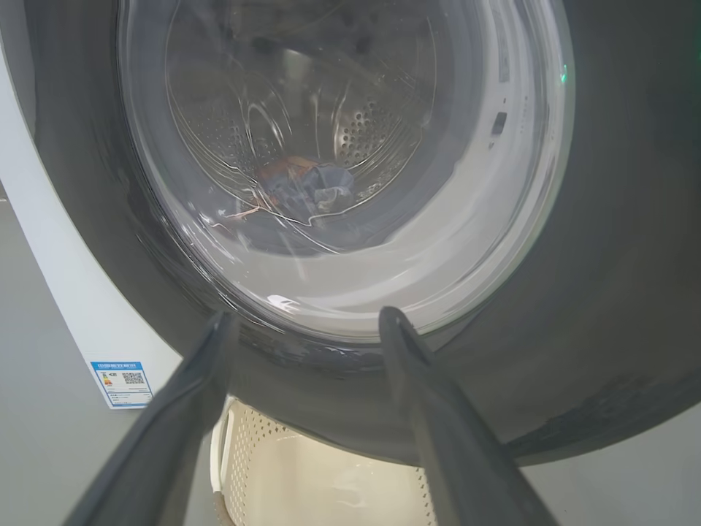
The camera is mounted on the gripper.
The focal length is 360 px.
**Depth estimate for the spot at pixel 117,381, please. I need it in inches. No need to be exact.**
It's 18 inches away.

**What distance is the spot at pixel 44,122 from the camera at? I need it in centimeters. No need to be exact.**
The depth is 23 centimeters.

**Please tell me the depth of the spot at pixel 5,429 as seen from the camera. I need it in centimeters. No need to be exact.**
It's about 47 centimeters away.

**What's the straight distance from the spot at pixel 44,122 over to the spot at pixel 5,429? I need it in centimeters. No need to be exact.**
It's about 51 centimeters.

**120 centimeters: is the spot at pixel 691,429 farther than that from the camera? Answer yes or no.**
No

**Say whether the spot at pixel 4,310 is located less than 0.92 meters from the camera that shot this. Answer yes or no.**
Yes

